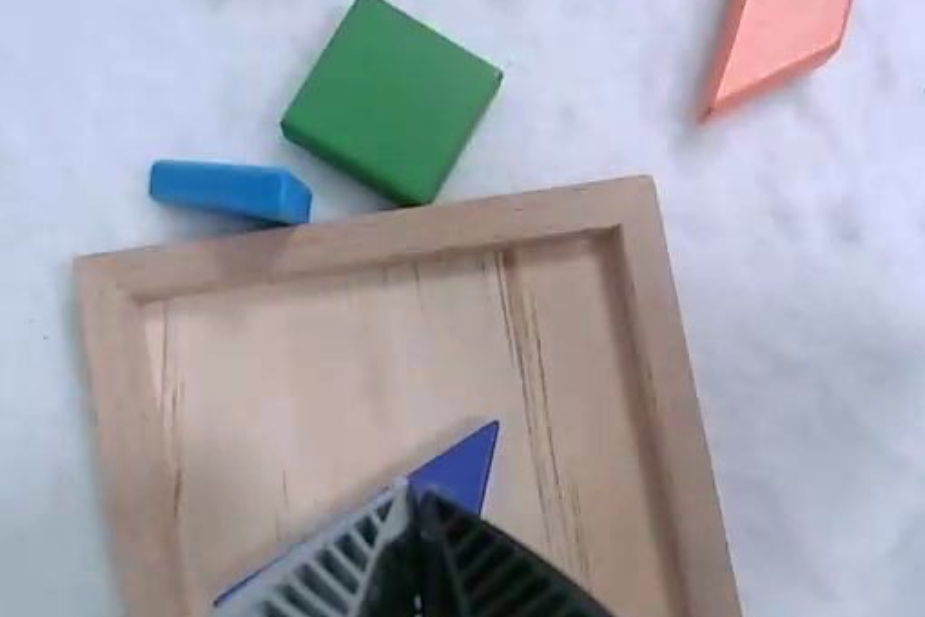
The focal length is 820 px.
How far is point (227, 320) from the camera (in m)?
0.175
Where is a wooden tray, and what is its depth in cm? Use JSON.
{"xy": [276, 369], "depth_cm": 17.4}
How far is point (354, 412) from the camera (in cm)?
17.4
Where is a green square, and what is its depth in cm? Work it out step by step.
Pixel: (389, 106)
Endpoints: (319, 60), (464, 145)
Span in the image = sqrt((464 - 319)^2 + (145 - 60)^2) = 168 px
Physical span: about 3.5 cm
Depth = focal length * physical span / span in the image = 820 * 3.5 / 168 = 17.1 cm
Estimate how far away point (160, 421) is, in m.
0.170
